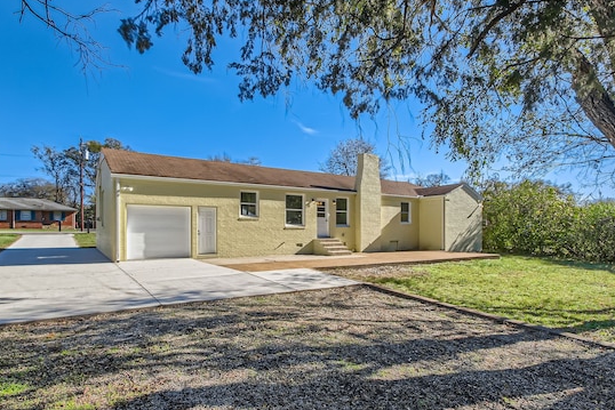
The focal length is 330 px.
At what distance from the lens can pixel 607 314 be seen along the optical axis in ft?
19.6

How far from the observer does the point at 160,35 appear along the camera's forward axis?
4.49m

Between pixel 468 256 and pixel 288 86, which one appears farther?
pixel 468 256

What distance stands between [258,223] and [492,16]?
1026 centimetres

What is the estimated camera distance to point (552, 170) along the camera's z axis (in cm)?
750

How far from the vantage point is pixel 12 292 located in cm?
605

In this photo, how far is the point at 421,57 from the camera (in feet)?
19.3

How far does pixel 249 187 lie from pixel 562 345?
10.8m

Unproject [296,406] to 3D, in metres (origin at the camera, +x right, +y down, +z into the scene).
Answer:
(-0.09, 1.64, 2.62)

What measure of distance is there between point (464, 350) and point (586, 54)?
13.8 ft

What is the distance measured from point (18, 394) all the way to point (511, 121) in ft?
25.5

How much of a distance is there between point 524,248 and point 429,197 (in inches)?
202

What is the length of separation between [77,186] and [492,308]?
5664 cm

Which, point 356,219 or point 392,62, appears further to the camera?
point 356,219

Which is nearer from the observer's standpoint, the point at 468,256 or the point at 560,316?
the point at 560,316

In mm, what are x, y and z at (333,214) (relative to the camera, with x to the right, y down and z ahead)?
(1147, 455, 15430)

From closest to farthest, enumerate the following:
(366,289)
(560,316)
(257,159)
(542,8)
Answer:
1. (542,8)
2. (560,316)
3. (366,289)
4. (257,159)

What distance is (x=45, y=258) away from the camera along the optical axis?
37.2ft

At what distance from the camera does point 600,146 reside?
6633 mm

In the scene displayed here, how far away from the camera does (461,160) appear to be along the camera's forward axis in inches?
224

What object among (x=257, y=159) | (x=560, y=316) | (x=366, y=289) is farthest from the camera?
(x=257, y=159)

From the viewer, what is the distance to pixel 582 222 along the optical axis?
50.3ft

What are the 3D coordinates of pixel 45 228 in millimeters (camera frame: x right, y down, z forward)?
(-33171, 3054, 39339)
